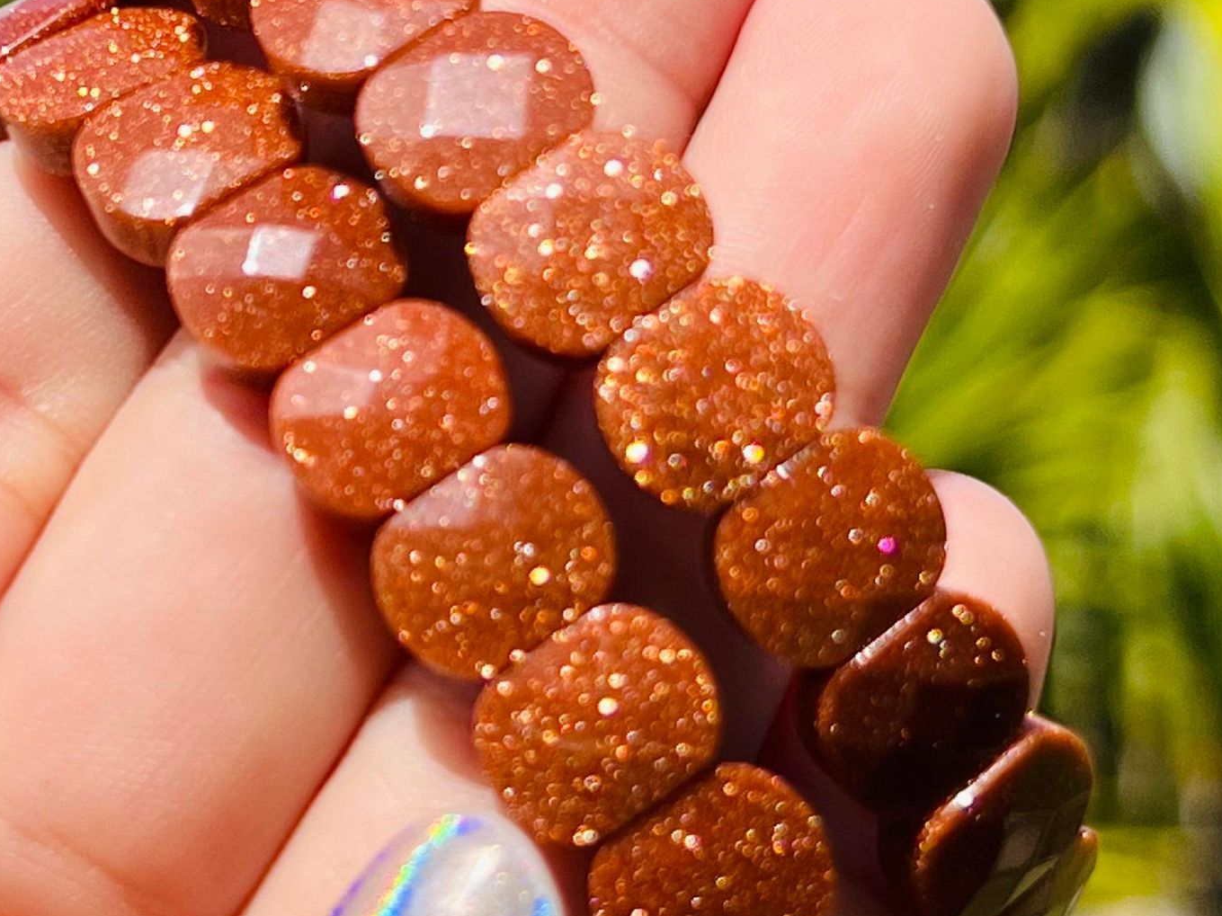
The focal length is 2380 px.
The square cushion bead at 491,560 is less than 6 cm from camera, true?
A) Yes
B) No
B)
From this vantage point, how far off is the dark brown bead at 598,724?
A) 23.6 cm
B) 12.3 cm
B)
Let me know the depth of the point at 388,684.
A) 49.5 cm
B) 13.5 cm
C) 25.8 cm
B)
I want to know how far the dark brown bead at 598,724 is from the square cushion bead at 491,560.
1.0 cm
